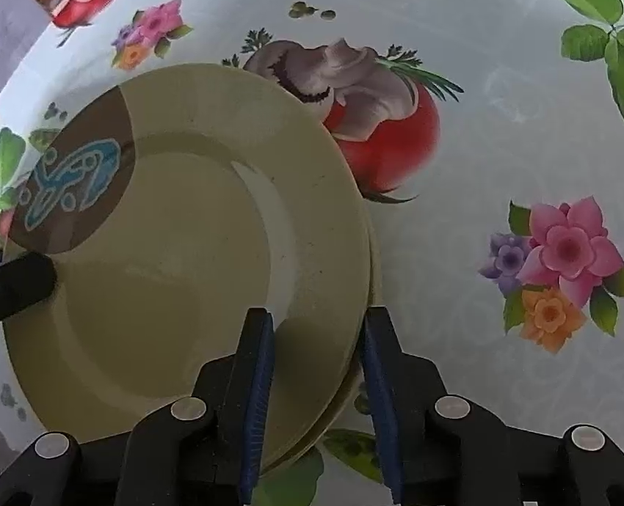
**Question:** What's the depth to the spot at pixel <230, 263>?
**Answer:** Around 147 mm

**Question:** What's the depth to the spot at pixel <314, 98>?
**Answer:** Around 186 mm

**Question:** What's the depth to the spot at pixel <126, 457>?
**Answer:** Around 66 mm

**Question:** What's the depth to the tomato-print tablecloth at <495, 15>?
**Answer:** Around 173 mm

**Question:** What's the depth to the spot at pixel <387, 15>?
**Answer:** Around 188 mm

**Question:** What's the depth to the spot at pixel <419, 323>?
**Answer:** Around 151 mm

